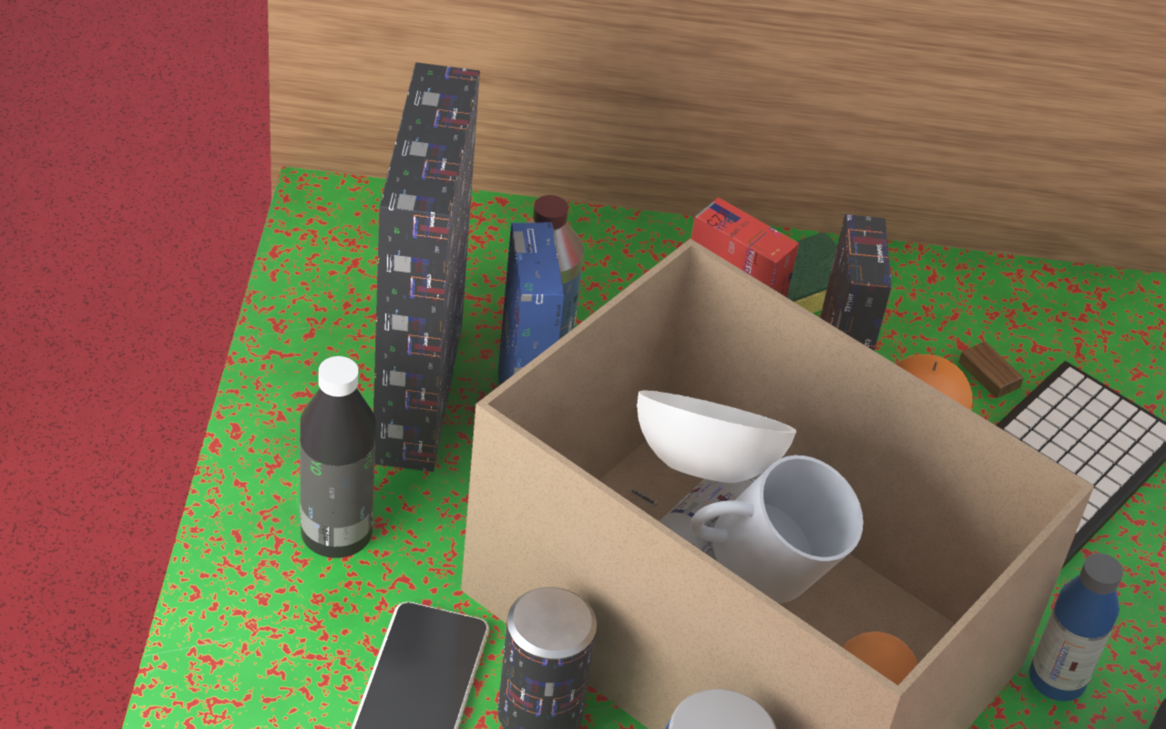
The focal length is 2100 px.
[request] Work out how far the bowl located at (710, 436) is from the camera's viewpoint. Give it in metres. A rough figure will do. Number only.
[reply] 1.5
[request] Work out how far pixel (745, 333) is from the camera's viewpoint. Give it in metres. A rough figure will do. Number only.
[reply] 1.7
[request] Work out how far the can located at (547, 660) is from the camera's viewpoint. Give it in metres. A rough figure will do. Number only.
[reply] 1.5
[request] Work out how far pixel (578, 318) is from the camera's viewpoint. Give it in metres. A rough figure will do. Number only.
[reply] 1.9
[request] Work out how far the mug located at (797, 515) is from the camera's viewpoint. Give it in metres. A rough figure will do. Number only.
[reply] 1.6
